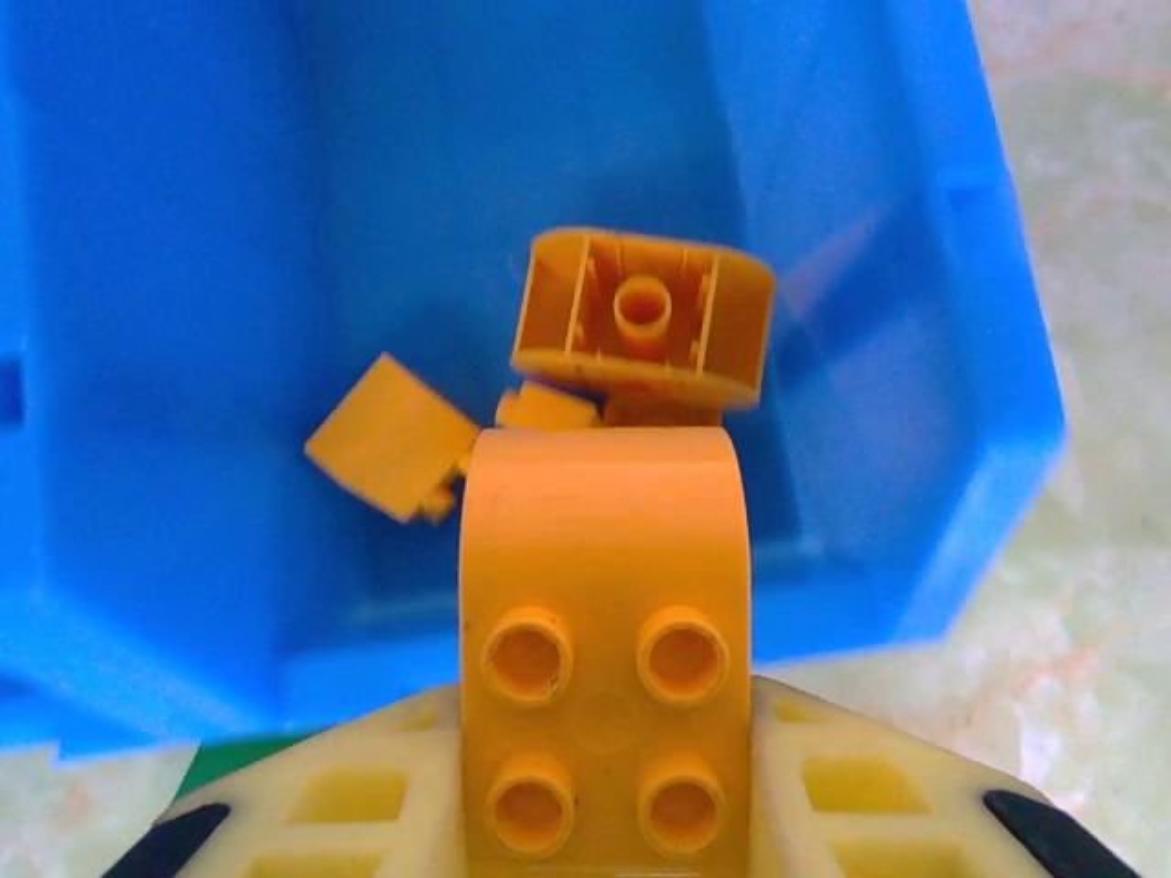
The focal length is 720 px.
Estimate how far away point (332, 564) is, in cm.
18.6
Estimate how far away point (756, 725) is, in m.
0.076
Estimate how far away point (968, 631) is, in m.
0.196
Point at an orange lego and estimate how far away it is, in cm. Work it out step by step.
Location: (604, 549)
Edge pixels: (461, 652), (747, 652)
Span in the image = 747 − 461 = 286 px
Real span ≈ 2.9 cm
Depth = focal length × real span ÷ span in the image = 720 × 2.9 ÷ 286 = 7.3 cm
